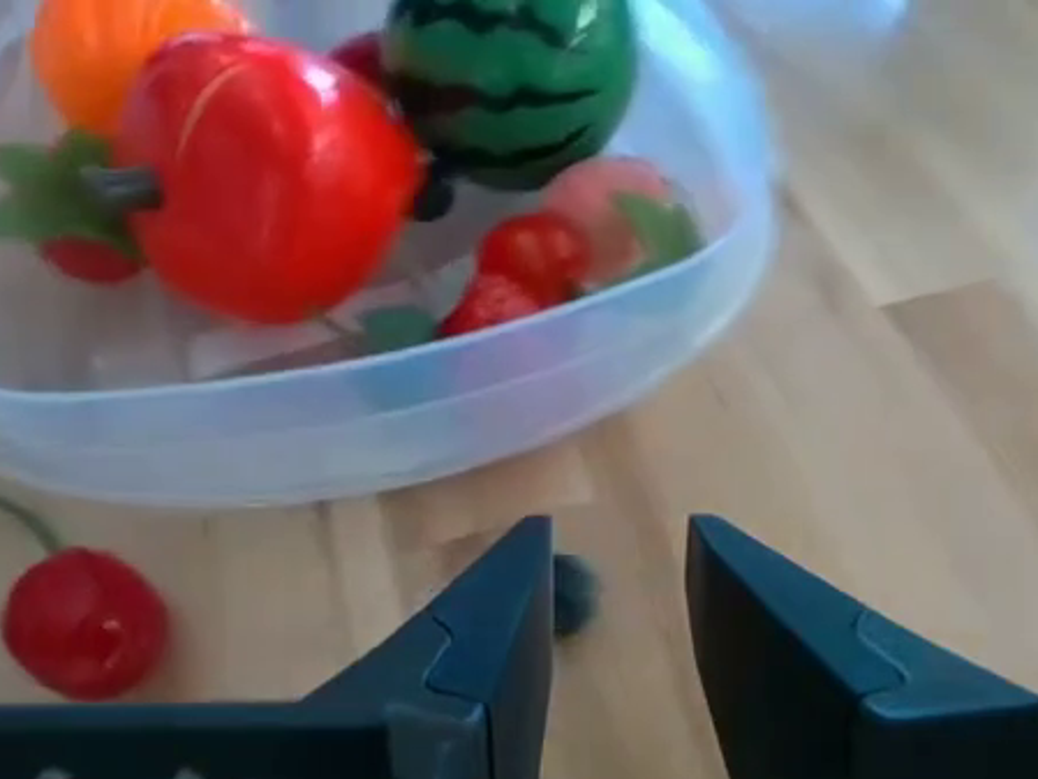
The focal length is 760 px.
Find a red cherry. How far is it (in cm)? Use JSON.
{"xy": [84, 622], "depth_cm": 12.2}
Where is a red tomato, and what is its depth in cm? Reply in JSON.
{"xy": [269, 172], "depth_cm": 13.6}
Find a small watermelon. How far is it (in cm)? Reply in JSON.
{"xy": [502, 82], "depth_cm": 15.5}
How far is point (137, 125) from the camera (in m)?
0.141
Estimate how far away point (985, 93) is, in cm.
25.4
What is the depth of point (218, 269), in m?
0.143
